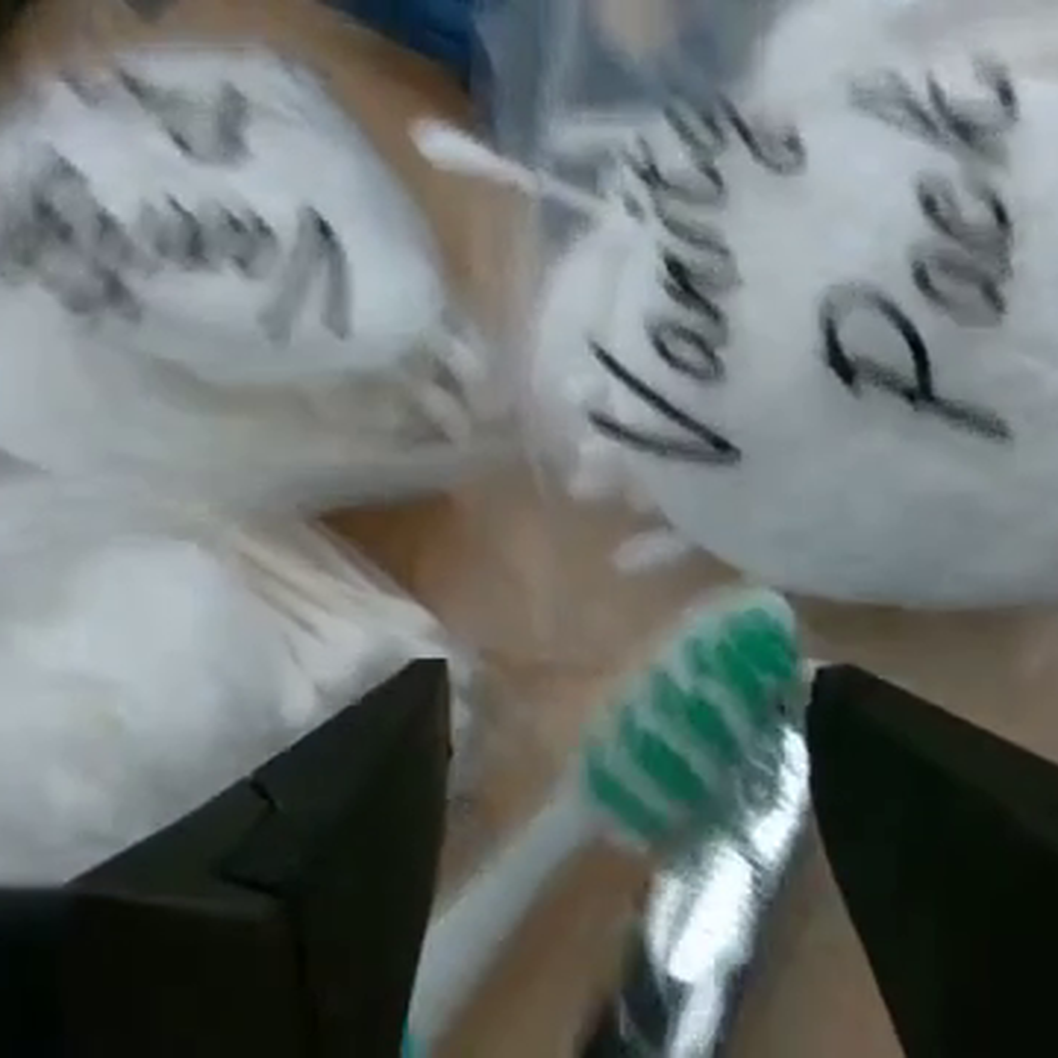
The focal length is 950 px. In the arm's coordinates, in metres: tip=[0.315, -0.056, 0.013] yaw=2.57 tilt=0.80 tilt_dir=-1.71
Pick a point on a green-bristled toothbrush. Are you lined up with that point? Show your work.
Green-bristled toothbrush: pixel (697, 721)
Where the gripper would land, going straight down: (643, 703)
Gap right in the image ≈ 0.006 m
Gap up in the image ≈ -0.002 m
Image right, in the arm's axes = (cos(yaw), sin(yaw)) = (cos(2.57), sin(2.57)) = (-0.841, 0.541)
Image up, in the arm's axes = (-sin(yaw), cos(yaw)) = (-0.541, -0.841)
Move = gap right × image right + gap up × image up = 0.006 × (-0.841, 0.541) + (-0.002) × (-0.541, -0.841) = (-0.004, 0.005) m
New position = tip + move = (0.315, -0.056) + (-0.004, 0.005) = (0.311, -0.051) m
Length of the move = √((-0.004)² + 0.005²) = 0.006 m
Lined up (within 0.02 m)? 0.006 < 0.02, so yes
